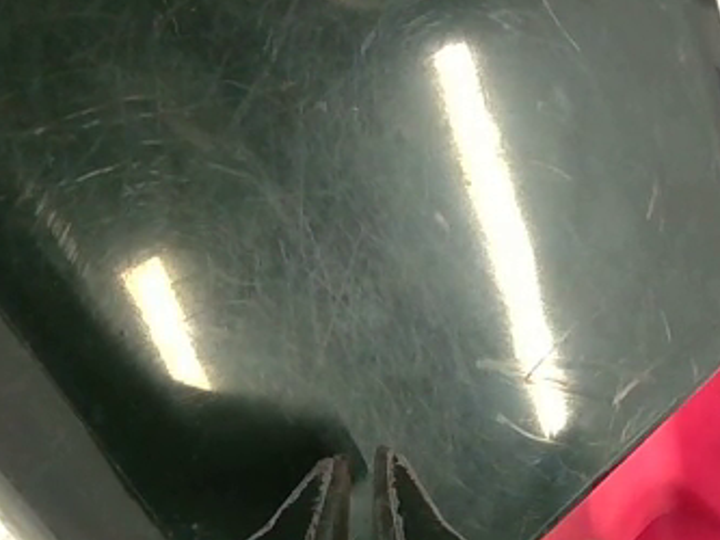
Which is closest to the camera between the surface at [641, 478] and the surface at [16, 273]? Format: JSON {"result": "surface at [16, 273]"}
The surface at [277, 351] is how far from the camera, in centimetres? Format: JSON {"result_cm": 14.6}
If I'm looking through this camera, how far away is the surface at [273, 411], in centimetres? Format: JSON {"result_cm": 14.6}
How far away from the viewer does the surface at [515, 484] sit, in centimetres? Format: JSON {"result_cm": 17.3}
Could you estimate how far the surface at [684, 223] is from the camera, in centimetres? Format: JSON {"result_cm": 19.1}
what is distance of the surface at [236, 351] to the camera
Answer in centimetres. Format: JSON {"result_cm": 14.2}
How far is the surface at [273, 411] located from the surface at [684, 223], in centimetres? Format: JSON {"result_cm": 10.4}
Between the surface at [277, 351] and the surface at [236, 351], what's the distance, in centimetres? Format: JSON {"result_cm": 0.7}
